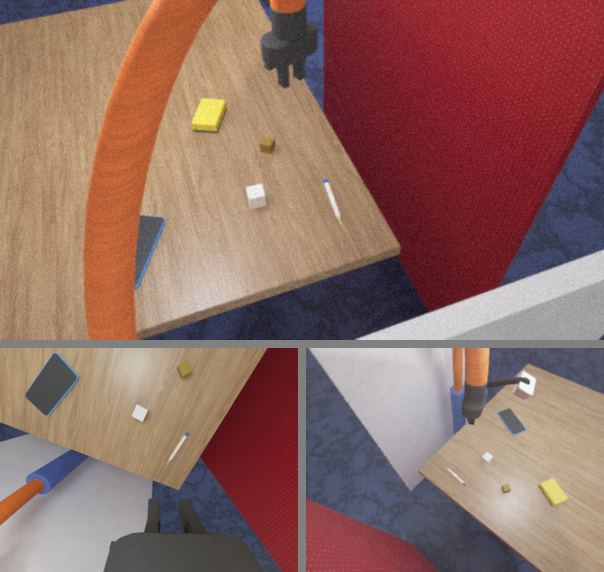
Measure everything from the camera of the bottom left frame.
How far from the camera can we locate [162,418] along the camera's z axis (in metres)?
0.40

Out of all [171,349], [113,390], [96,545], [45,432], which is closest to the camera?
[171,349]

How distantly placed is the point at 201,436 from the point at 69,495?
65.4cm

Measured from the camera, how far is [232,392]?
0.36 metres

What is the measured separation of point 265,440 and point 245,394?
41.7cm

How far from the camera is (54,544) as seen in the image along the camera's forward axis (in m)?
0.48

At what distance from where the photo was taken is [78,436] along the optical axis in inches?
17.17

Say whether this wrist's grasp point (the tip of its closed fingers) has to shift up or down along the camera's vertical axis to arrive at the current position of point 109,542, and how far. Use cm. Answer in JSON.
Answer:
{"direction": "down", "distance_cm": 28.9}

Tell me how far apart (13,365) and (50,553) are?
56.6cm

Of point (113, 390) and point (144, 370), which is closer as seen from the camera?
point (144, 370)

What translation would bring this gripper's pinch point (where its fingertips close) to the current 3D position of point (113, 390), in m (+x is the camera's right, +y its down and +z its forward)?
(-0.118, -0.234, 0.237)

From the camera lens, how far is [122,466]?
472mm

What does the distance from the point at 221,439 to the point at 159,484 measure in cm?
75.0

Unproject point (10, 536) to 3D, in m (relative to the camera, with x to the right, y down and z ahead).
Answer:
(-0.456, 0.251, 0.451)

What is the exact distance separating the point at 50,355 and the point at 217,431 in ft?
3.16

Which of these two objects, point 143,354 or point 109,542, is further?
point 109,542

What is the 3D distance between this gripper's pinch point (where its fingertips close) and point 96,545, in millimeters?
532

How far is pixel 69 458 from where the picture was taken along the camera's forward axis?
24.74 inches

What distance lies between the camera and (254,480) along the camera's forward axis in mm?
553

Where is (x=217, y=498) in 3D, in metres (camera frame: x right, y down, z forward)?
(0.720, 0.405, 1.450)

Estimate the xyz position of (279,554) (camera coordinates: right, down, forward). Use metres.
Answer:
(0.369, 0.269, 0.390)

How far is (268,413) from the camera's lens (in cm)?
61.0

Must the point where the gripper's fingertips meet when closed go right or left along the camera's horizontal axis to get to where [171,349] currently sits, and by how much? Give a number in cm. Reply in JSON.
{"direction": "right", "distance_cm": 3.6}

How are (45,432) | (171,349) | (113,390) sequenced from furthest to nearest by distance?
(45,432) → (113,390) → (171,349)

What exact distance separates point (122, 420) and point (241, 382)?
0.33 metres

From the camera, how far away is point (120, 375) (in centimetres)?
36.0

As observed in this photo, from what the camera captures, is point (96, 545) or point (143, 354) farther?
point (96, 545)
